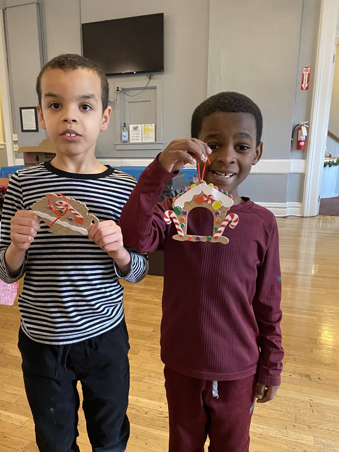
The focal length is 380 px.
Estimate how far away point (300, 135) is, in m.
4.89
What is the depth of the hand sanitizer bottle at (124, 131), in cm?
553.9
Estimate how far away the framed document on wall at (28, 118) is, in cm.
579.7
